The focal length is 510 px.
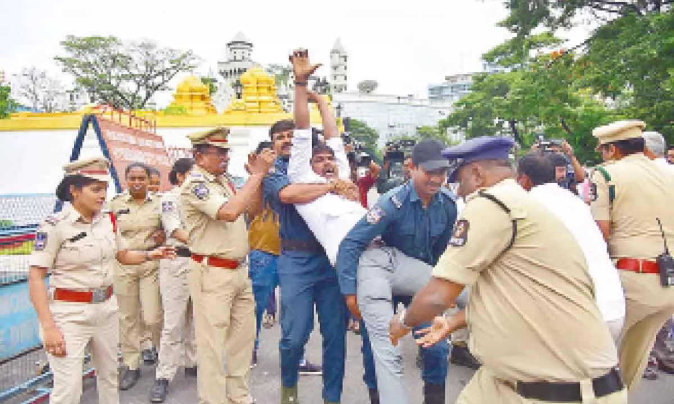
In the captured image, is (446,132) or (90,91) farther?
(446,132)

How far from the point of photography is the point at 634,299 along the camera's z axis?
10.2ft

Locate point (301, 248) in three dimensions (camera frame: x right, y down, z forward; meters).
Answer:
(-0.23, 0.31, 3.36)

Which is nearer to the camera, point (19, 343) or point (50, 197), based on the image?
point (19, 343)

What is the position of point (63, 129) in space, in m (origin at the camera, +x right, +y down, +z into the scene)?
(-7.99, -2.12, 14.98)

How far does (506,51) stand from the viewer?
74.0 ft

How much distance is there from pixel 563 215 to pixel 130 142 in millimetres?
4566

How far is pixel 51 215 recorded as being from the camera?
2.98m

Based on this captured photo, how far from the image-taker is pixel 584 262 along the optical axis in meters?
1.79

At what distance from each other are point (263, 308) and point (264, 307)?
0.06m

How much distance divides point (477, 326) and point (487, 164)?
622 millimetres

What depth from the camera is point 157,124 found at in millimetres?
15688

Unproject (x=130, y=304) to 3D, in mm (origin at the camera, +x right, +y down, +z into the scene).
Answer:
(-1766, 882, 4395)

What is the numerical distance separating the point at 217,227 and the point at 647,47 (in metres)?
9.40

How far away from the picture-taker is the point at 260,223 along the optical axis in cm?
457

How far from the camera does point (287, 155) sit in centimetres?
355

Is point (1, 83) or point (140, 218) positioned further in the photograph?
point (1, 83)

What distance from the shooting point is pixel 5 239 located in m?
4.30

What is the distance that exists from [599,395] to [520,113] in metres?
14.4

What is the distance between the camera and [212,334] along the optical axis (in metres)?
3.31

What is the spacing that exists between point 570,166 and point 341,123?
211 inches

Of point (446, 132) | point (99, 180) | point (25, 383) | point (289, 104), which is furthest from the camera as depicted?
point (289, 104)

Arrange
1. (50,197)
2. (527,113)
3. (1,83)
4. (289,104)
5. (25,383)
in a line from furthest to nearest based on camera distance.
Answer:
(289,104) > (1,83) > (527,113) > (50,197) > (25,383)
